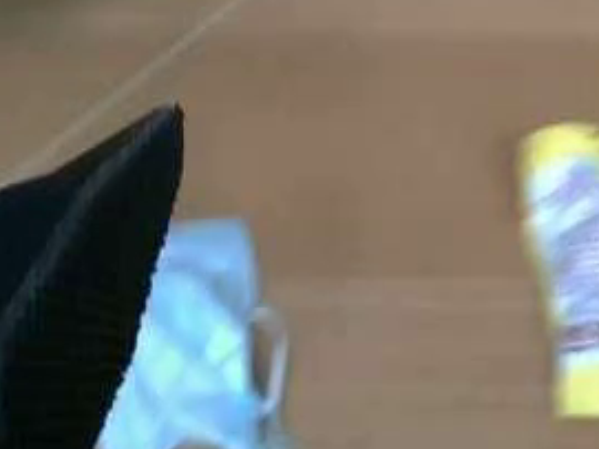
- Report the depth value at the spot at pixel (x=323, y=160). Answer in inches.
- 16.2 in
- The pale wad @ (x=200, y=346) is how far from the camera, in inches?
- 13.8 in
- The spot at pixel (x=593, y=166) is how far from the camera, in inches?
- 14.4 in
- I'm checking: the spot at pixel (x=255, y=445) further than 31 in from the camera? Yes or no?
- No
